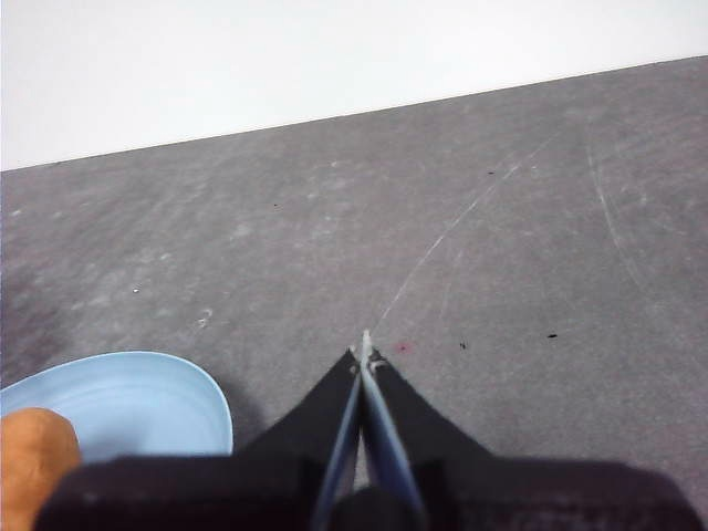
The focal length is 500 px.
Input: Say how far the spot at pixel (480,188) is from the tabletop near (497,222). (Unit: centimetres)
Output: Approximately 6.9cm.
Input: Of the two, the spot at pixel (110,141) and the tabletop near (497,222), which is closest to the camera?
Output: The tabletop near (497,222), by the look of it.
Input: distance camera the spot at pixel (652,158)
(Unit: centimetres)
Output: The spot at pixel (652,158) sits about 46.0cm away.
